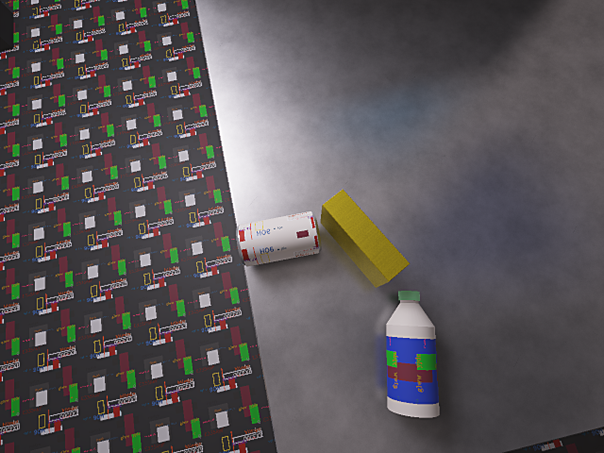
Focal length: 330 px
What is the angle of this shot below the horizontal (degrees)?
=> 75
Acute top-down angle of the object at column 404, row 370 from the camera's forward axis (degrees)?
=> 8
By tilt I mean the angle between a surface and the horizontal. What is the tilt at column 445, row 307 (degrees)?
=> 0
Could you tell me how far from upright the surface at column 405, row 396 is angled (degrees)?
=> 58
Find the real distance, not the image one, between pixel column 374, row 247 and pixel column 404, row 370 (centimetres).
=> 16.5
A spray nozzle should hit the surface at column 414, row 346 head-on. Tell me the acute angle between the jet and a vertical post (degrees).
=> 7
